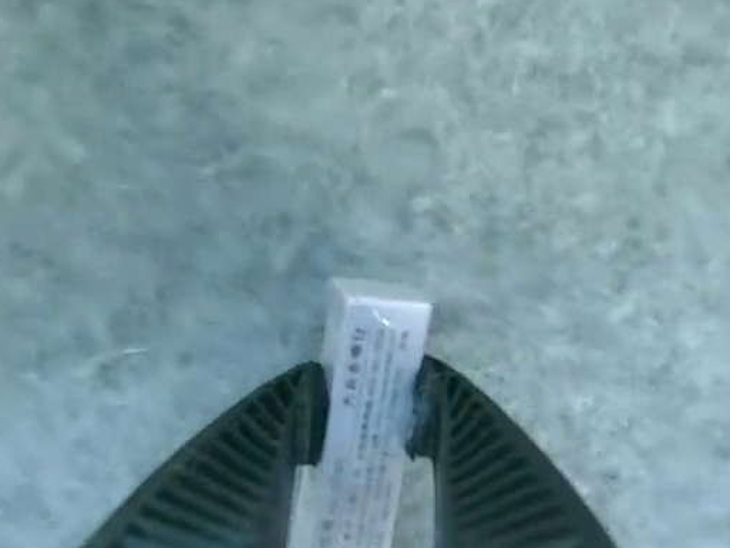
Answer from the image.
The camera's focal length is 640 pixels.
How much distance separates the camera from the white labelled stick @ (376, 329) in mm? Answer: It's 115 millimetres away.
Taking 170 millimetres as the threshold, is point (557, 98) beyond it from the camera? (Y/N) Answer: N
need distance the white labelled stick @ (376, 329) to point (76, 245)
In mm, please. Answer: About 73 millimetres apart.
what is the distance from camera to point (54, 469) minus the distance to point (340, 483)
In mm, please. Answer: Point (54, 469) sits 32 millimetres further back.
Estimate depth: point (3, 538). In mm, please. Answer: Depth: 163 millimetres.
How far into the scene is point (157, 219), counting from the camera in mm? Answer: About 138 millimetres.
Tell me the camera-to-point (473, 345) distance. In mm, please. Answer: The camera is 129 millimetres from point (473, 345).
